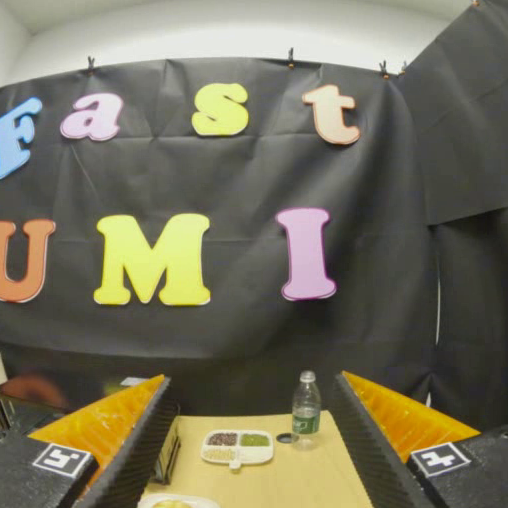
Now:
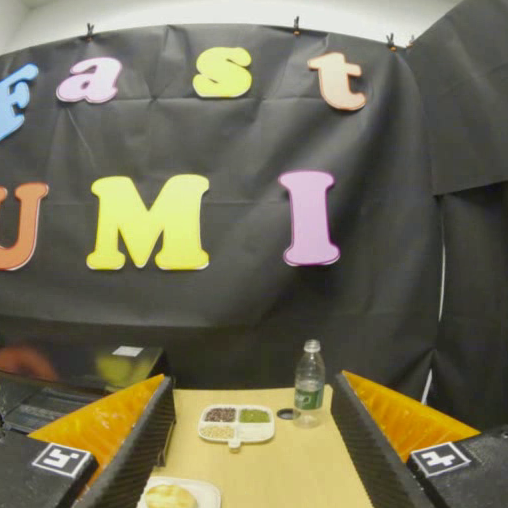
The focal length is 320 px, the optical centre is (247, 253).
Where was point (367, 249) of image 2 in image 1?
[363, 281]
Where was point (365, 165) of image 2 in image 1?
[360, 198]
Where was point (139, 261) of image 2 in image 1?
[144, 297]
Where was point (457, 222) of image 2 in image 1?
[451, 252]
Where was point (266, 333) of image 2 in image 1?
[266, 363]
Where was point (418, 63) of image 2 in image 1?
[410, 90]
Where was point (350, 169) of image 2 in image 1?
[345, 203]
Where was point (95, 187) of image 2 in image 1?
[100, 225]
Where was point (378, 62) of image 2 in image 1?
[371, 92]
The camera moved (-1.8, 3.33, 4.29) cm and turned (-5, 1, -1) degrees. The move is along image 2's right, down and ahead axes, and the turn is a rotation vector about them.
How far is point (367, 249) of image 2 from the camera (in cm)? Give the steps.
Same point in image 1: (363, 281)
Lens distortion: too large to triangulate
Depth by eye: about 90.4 cm
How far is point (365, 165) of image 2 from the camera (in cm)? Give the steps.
Same point in image 1: (360, 198)
Lens distortion: too large to triangulate
Depth by eye: about 90.1 cm
